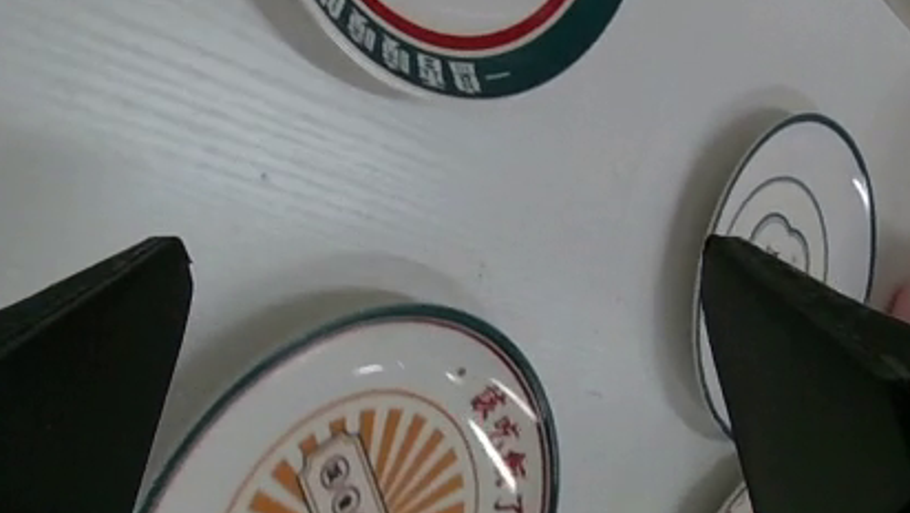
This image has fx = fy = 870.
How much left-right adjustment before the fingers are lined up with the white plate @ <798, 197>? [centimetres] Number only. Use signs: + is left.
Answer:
-18.5
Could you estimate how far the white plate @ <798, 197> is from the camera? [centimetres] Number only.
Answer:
47.2
